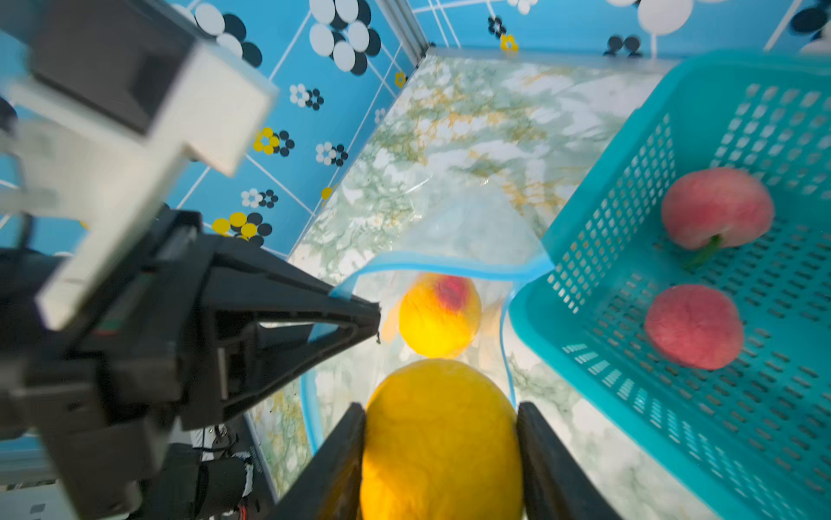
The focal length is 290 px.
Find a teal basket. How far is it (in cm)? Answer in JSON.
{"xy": [734, 427], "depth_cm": 22.5}
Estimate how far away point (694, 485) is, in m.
0.156
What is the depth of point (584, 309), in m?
0.300
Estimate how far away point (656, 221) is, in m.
0.301
